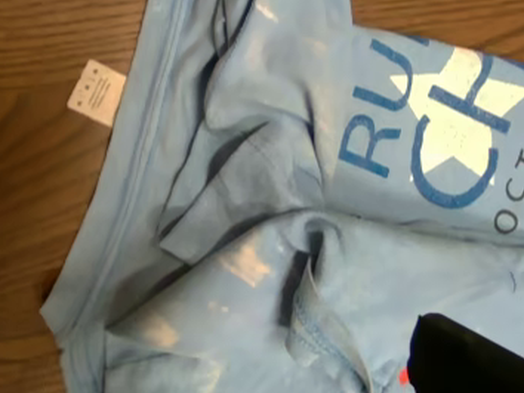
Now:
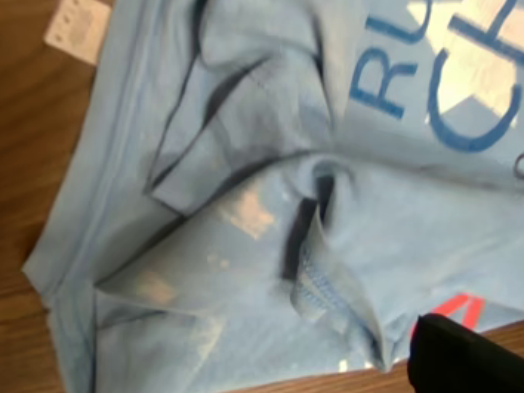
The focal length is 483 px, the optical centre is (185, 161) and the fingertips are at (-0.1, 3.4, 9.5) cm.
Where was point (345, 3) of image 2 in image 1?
[333, 77]
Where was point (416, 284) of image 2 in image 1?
[402, 331]
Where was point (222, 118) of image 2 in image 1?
[223, 178]
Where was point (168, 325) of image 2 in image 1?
[171, 367]
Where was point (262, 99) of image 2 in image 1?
[259, 162]
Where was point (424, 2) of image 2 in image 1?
[405, 74]
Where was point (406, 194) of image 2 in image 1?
[390, 248]
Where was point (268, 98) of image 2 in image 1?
[264, 160]
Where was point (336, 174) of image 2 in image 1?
[325, 229]
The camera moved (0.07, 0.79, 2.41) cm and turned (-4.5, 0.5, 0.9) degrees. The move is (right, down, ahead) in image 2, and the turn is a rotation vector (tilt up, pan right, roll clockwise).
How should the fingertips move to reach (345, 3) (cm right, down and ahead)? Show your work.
Same point in image 1: (333, 77)
Lens distortion: small
Corrected for the turn = (333, 77) rotated by (4.5, -0.5, -0.9) degrees = (329, 35)
Shift in y = 35 - 3 = 32 px
Pixels from centre = 35 - 161 = -126 px
Depth = (focal length * move down - pixels from centre * move ahead) / shift = (483 * 0.79 - (-126) * 2.41) / 32 = (381.57 - (-303.66)) / 32 = 685.23 / 32 = 21.4 cm
Right of the camera = (x - centre x) * depth / focal length = (345 - 185) * 21.4 / 483 = 7.1 cm
Down from the camera = (y - centre y) * depth / focal length = (3 - 161) * 21.4 / 483 = -7.0 cm
From the fingertips = (right, down, depth) - fingertips = (7.1, -7.0, 21.4) - (-0.1, 3.4, 9.5) = (7.2, -10.4, 11.9) cm
If I closed now, would that point be between the fingertips? no
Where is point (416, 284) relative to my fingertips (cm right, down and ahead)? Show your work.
Same point in image 1: (402, 331)
Lens distortion: small
Corrected for the turn = (402, 331) rotated by (4.5, -0.5, -0.9) degrees = (394, 286)
Shift in x = 394 - 416 = -22 px
Pixels from centre = 394 - 185 = 209 px
Depth = (focal length * move right - pixels from centre * move ahead) / shift = (483 * 0.07 - 209 * 2.41) / (-22) = (33.81 - 503.69) / (-22) = -469.88 / (-22) = 21.4 cm
Right of the camera ≈ 10.4 cm
Down from the camera ≈ 5.5 cm
From the fingertips = (right, down, depth) - fingertips = (10.4, 5.5, 21.4) - (-0.1, 3.4, 9.5) = (10.5, 2.1, 11.9) cm
If I closed now, would that point be between the fingertips? no
